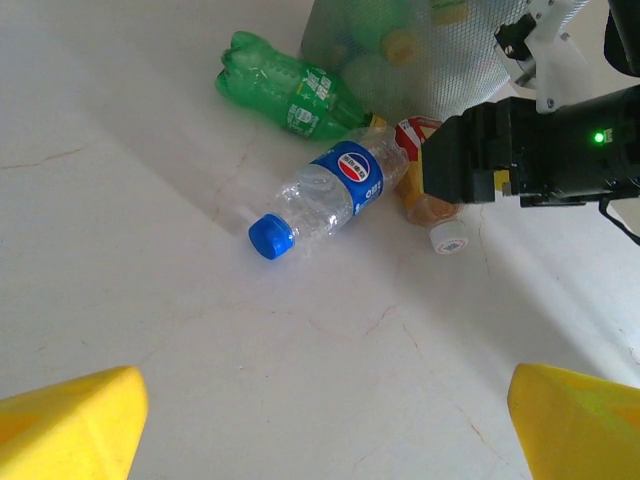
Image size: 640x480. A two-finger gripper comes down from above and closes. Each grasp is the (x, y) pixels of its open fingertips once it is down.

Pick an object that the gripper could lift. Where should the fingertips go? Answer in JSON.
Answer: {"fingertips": [[304, 159], [366, 224]]}

